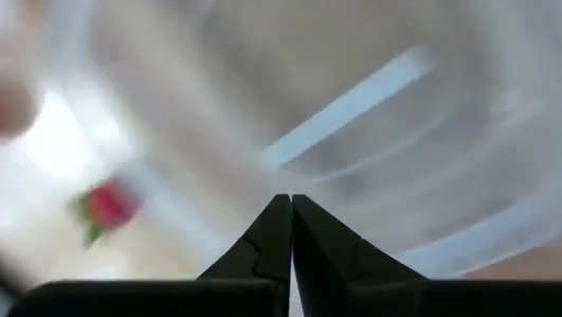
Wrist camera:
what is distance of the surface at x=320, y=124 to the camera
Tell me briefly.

About 6.6 in from the camera.

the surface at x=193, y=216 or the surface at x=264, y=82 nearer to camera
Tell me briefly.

the surface at x=264, y=82

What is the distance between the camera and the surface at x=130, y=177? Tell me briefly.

9.0 in.

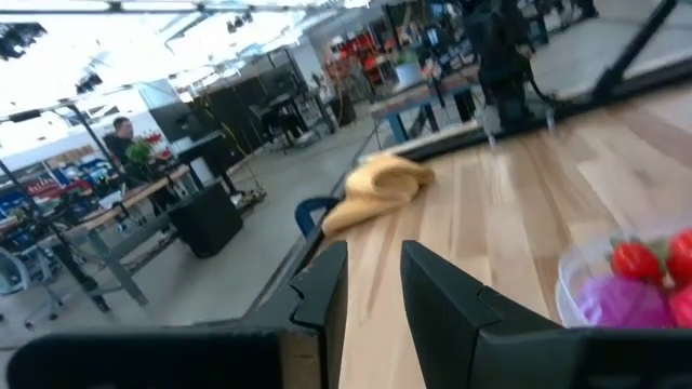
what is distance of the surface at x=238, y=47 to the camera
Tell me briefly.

About 204.2 in from the camera.

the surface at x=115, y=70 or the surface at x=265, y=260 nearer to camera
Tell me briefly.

the surface at x=265, y=260

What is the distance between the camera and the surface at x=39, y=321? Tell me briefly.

141.9 in.

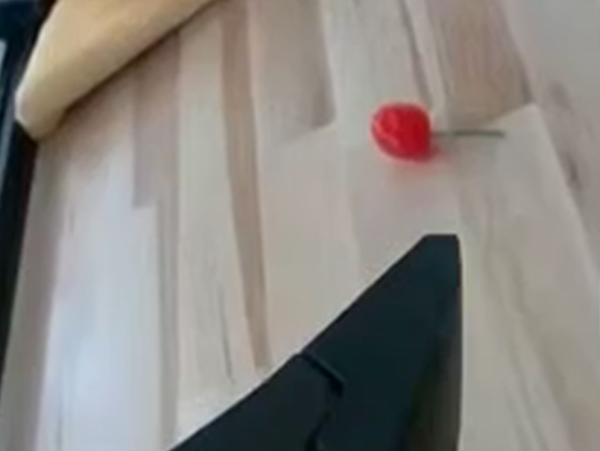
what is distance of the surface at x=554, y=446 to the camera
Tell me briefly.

About 11.6 in from the camera.

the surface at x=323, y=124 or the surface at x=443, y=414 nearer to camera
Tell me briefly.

the surface at x=443, y=414

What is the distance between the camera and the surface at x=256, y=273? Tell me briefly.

16.2 in.

